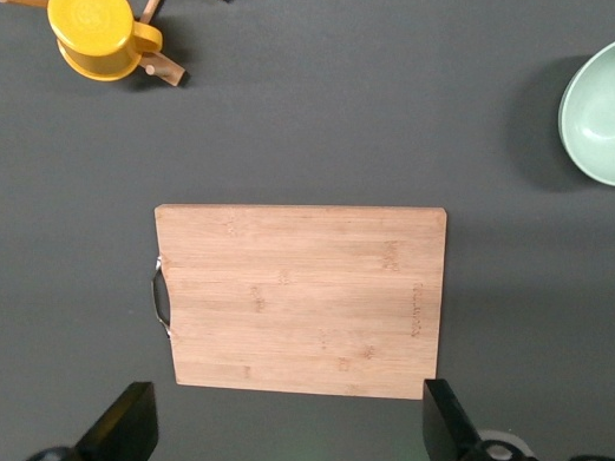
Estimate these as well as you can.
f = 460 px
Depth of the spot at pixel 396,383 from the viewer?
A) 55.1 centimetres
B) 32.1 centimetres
A
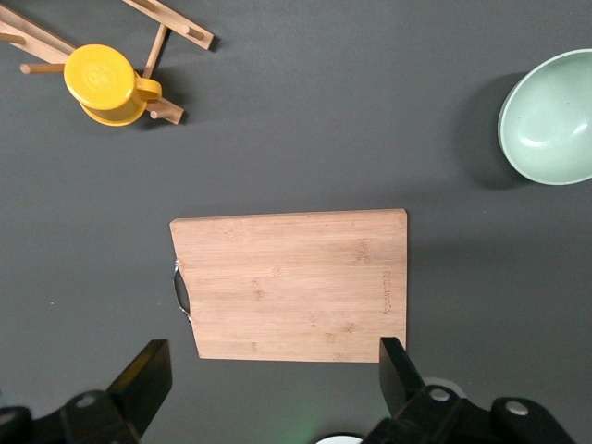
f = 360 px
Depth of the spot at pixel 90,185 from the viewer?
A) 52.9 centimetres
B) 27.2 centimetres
A
